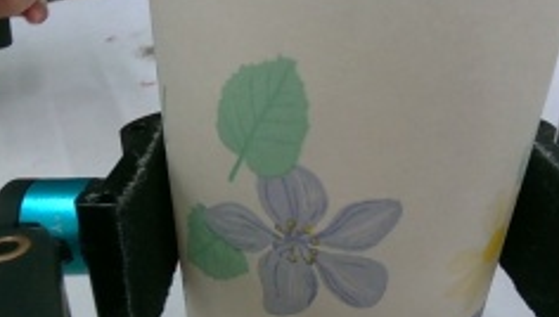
i need the depth for the white paper cup at [347, 164]
(in inches) Answer in a sentence.
From where the picture was taken, the white paper cup at [347, 164] is about 2.5 in away.
How much more distant from the viewpoint is point [91, 131] than point [256, 183] in inches? Answer in a sentence.
Subtracting the depth of point [256, 183] from that of point [91, 131] gives 10.3 in.
What's the z-distance of point [382, 147] from the camera in inches? Answer in a sentence.
Seen from the camera, point [382, 147] lies at a depth of 2.4 in.
So how far away from us is point [306, 188] in this picture in inches? Answer in a sentence.
Point [306, 188] appears at a camera distance of 2.6 in.
distance camera point [375, 306]
(in inches) Answer in a sentence.
Point [375, 306] has a depth from the camera of 2.9 in.
